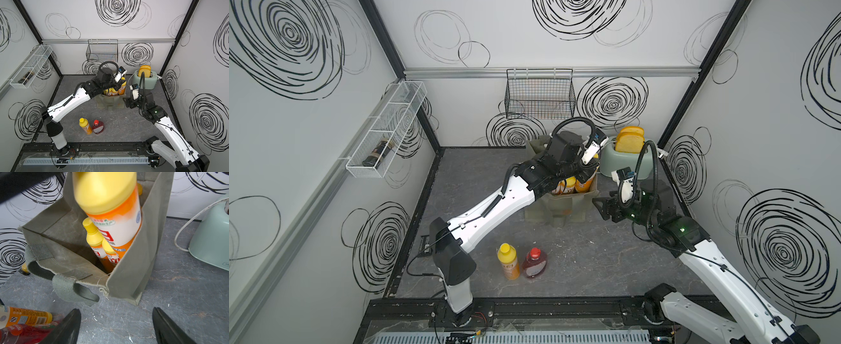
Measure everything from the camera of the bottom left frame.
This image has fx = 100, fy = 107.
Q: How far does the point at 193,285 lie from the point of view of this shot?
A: About 31.0 centimetres from the camera.
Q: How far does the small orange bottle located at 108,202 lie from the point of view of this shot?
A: About 7.8 centimetres from the camera.
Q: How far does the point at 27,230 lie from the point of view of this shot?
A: About 19.7 centimetres from the camera.
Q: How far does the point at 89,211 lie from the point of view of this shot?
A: About 8.9 centimetres from the camera.
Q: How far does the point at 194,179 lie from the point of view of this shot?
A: About 36.9 centimetres from the camera.
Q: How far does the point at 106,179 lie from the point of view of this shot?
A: About 7.2 centimetres from the camera.
